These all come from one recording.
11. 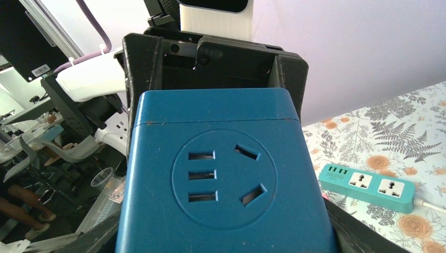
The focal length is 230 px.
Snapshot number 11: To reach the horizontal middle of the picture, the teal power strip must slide left.
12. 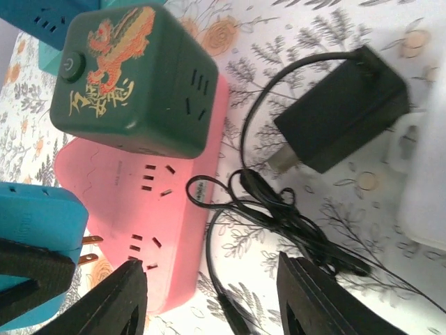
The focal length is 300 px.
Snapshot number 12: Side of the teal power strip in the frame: left.
